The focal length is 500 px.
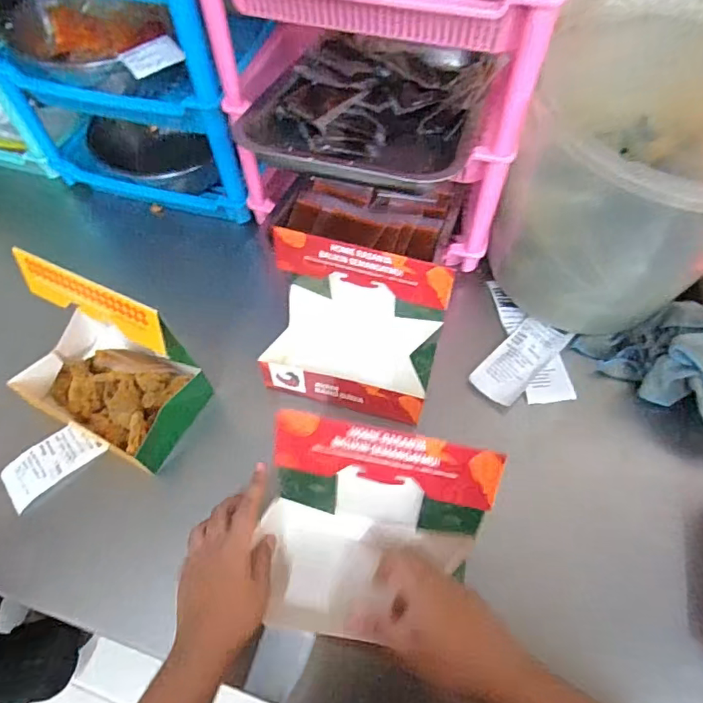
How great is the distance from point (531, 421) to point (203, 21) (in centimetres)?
50.6

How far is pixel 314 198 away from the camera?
606mm

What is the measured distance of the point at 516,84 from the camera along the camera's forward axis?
41.2cm

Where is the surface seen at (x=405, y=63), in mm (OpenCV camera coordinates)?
(58, -309, 539)

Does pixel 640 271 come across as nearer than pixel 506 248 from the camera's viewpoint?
Yes

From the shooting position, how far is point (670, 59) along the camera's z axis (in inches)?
20.13

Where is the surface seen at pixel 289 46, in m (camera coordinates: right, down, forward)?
(-0.070, -0.345, 0.569)

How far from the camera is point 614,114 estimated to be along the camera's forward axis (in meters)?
0.56

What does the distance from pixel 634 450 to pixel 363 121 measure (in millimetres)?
427

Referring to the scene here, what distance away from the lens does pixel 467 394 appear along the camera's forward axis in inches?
21.83

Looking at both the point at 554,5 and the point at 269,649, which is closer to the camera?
the point at 554,5

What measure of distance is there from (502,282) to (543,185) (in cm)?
13.1

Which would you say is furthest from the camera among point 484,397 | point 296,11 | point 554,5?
point 484,397

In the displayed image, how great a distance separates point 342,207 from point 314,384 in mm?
221

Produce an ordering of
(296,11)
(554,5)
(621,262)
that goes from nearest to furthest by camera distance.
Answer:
(554,5) → (296,11) → (621,262)

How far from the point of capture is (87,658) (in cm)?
109.0

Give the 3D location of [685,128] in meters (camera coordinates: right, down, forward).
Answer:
(0.365, -0.244, 0.549)

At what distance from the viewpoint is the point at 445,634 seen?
36.0 cm

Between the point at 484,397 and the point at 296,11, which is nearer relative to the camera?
the point at 296,11

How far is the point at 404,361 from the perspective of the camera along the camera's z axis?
0.55 metres

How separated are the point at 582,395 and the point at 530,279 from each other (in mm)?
139

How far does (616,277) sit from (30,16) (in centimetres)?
74.0

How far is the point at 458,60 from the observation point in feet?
1.89
